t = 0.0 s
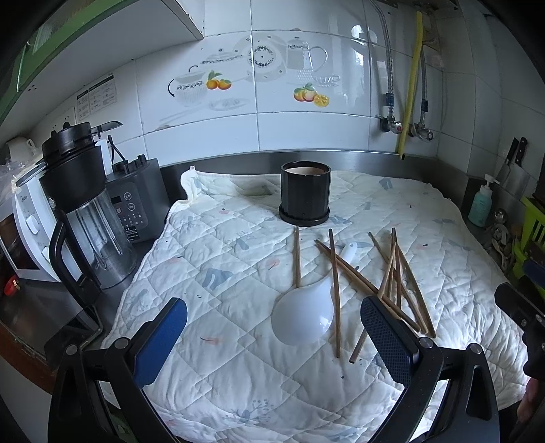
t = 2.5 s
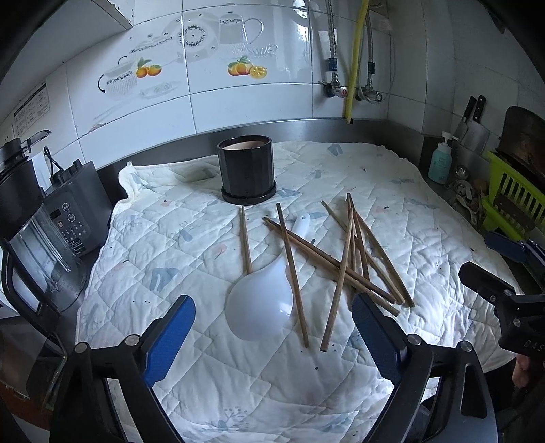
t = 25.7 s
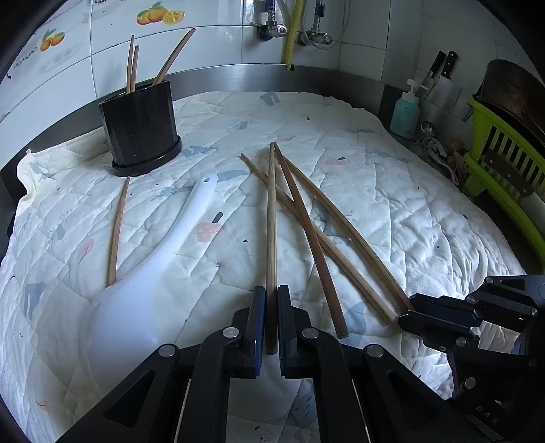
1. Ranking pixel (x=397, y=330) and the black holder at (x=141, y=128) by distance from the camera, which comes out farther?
black holder at (x=141, y=128)
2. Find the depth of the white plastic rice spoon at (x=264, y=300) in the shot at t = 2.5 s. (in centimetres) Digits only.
22.8
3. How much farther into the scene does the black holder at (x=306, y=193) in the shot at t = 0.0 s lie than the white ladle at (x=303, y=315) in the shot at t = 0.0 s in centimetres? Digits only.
13.9
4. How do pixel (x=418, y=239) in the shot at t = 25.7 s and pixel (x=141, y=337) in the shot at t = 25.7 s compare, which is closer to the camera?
pixel (x=141, y=337) in the shot at t = 25.7 s
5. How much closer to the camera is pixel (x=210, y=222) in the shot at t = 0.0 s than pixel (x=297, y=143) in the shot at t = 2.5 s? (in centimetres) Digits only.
7.9
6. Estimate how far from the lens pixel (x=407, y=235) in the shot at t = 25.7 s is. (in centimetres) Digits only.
16.4
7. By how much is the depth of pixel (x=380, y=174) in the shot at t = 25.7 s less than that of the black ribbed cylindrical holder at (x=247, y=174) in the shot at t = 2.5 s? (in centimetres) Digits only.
11.9
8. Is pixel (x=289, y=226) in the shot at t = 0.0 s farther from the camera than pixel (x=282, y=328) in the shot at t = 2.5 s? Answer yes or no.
Yes
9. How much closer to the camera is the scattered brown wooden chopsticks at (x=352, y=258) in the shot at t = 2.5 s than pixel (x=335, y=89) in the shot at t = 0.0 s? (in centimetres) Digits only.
18.2
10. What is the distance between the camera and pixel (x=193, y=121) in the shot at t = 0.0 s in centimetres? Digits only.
46.2
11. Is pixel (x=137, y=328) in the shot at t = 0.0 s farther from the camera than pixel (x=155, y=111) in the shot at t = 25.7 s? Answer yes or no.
Yes
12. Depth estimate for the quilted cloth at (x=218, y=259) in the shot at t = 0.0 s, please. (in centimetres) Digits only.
34.6
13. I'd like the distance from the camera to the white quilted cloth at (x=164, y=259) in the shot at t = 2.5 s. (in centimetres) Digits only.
28.5
